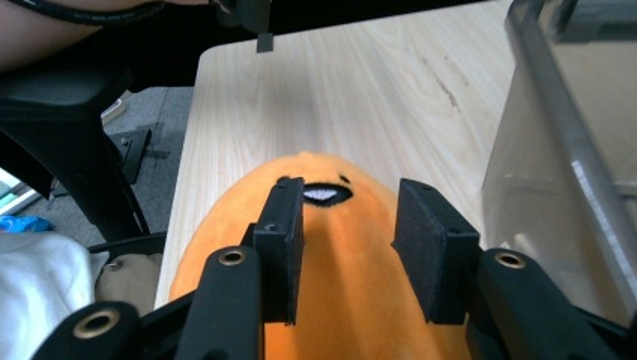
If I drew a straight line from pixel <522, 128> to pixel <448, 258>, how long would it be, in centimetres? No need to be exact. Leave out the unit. 13
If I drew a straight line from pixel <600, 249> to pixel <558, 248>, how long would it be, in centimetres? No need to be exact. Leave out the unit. 3
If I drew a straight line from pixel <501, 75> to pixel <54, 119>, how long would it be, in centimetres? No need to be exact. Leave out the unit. 44
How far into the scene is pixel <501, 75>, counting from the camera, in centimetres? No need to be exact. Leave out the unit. 33
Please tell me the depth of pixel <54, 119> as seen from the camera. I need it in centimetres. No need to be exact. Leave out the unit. 30
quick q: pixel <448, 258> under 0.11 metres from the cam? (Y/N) Y
